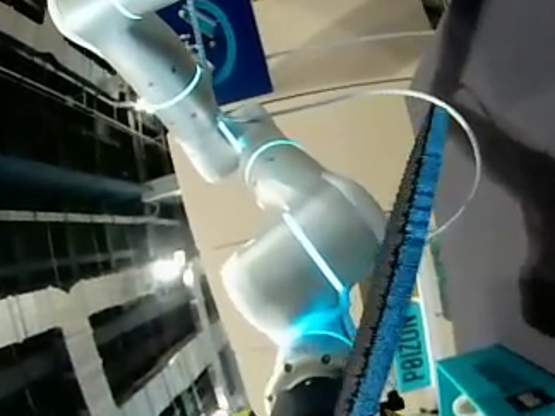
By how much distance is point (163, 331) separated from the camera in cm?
665.1

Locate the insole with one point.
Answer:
(375,353)

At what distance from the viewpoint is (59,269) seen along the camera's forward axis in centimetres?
477.0

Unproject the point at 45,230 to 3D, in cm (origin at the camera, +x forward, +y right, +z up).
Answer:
(469.3, -353.1, -16.2)

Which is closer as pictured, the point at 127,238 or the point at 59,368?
the point at 59,368

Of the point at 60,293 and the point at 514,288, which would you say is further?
the point at 60,293

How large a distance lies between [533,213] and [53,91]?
21.403 ft

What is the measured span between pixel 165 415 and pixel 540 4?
7.281 m

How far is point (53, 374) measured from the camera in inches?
158.33

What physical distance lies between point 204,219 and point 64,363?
3911 millimetres

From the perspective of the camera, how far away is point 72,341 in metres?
4.559

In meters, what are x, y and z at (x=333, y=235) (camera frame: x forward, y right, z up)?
(0.372, 0.057, -0.028)

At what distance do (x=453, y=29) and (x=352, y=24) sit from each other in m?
1.806

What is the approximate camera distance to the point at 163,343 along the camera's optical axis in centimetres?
654.7

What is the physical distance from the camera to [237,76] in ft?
6.127

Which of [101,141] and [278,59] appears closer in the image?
[278,59]

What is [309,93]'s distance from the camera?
2125 millimetres

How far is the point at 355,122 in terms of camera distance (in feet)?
6.918
